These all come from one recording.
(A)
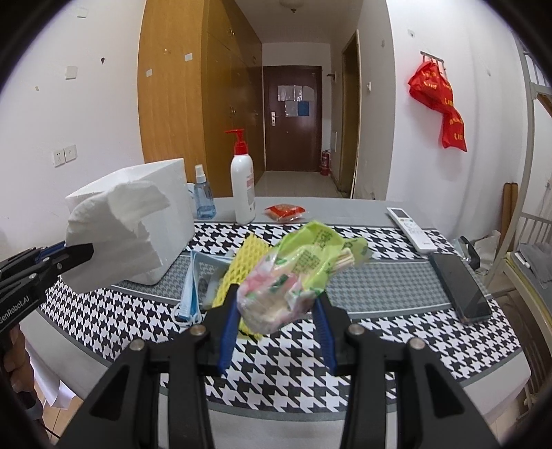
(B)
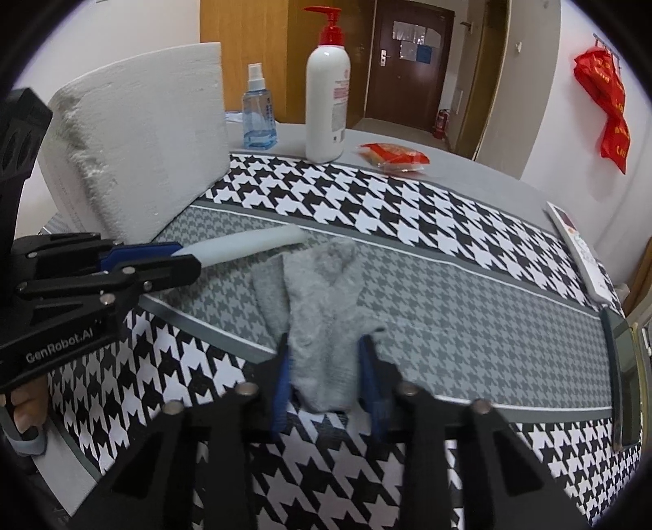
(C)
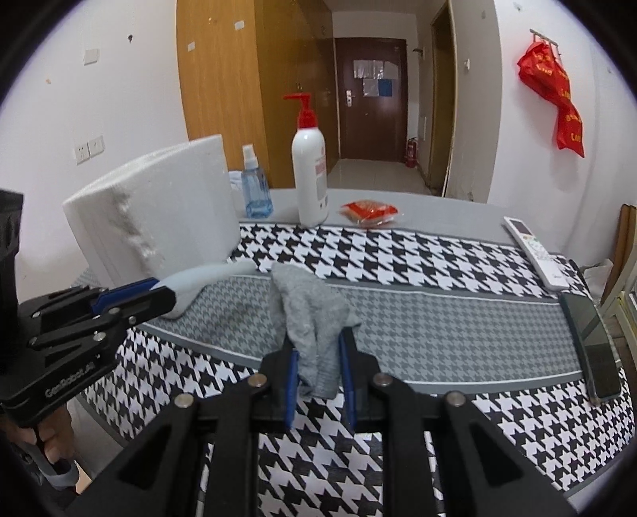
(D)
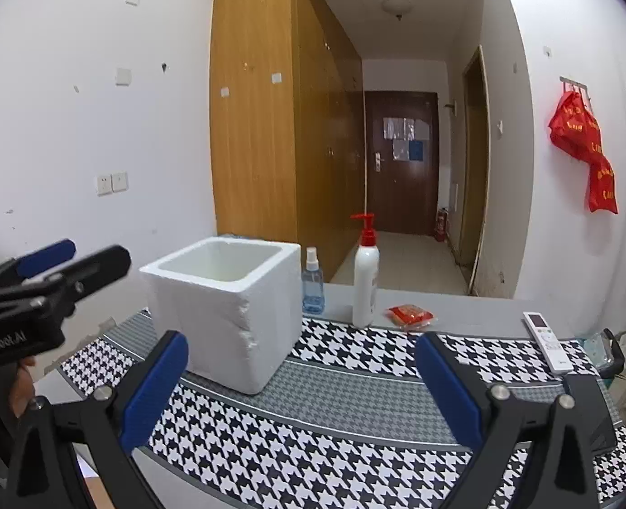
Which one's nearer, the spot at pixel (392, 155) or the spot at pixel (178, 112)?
The spot at pixel (178, 112), by the look of it.
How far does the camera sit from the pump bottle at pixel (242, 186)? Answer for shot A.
41.2 centimeters.
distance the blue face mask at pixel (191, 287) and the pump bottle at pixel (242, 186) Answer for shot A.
~24.1 centimeters
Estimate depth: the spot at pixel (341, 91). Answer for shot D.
Around 233.9 centimeters.
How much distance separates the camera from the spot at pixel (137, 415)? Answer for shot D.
Estimated at 6.1 centimeters.
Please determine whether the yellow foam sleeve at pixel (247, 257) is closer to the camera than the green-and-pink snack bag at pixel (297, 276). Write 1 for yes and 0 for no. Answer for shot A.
0
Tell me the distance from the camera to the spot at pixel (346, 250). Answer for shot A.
Estimated at 12.2 centimeters.
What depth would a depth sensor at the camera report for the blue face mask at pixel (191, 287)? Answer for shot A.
I'd say 23.4 centimeters.
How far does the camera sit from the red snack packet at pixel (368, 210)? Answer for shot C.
35.4 centimeters, roughly.
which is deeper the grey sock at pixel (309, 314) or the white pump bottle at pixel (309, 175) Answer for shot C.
The white pump bottle is more distant.
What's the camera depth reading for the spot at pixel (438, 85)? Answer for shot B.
Maybe 238.5 centimeters.
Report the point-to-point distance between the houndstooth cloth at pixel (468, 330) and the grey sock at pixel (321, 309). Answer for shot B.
My estimate is 10.1 centimeters.
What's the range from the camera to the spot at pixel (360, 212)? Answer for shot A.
Roughly 49.7 centimeters.
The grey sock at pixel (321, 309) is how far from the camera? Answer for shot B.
About 11.0 centimeters.
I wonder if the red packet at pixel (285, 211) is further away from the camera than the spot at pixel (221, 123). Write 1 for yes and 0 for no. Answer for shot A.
0
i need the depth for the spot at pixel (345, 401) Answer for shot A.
Estimated at 14.6 centimeters.
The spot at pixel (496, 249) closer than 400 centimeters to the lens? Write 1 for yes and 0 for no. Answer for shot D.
1
